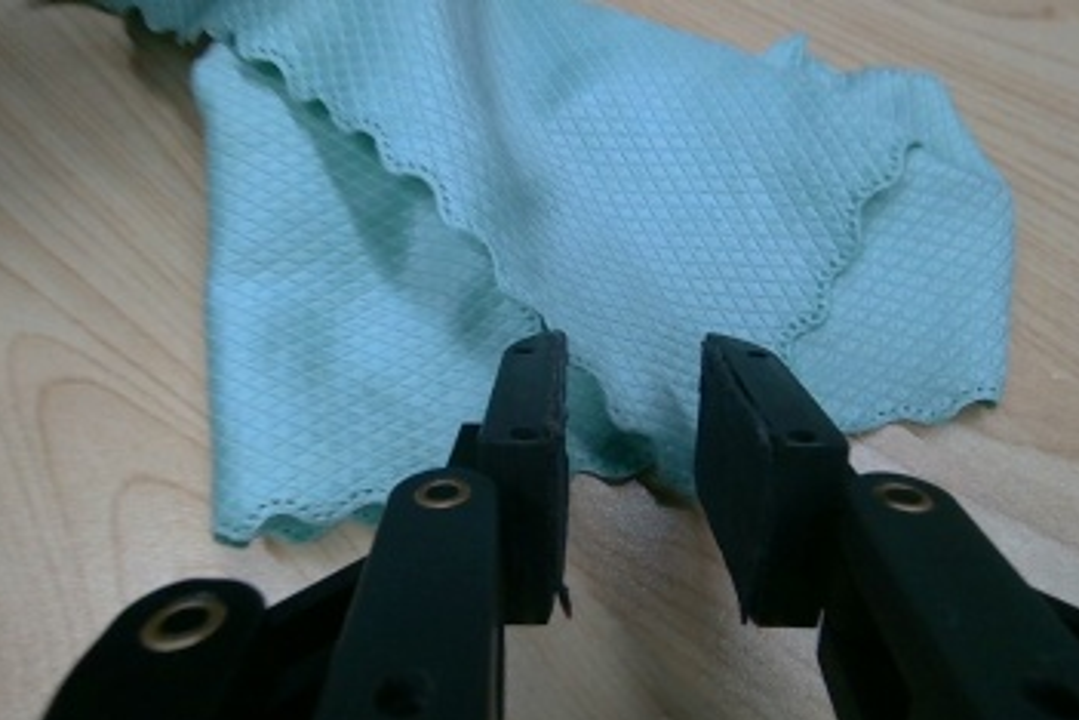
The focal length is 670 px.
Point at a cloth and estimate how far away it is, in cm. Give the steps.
Location: (607, 198)
Opposite edges: (210, 268), (1005, 186)
Apparent size = √((1005 - 210)² + (268 - 186)²) = 799 px
True size ≈ 14.8 cm
Depth = focal length × true size / apparent size = 670 × 14.8 / 799 = 12.4 cm
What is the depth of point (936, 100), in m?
0.143
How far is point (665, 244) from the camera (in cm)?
11.7
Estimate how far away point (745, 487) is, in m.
0.076
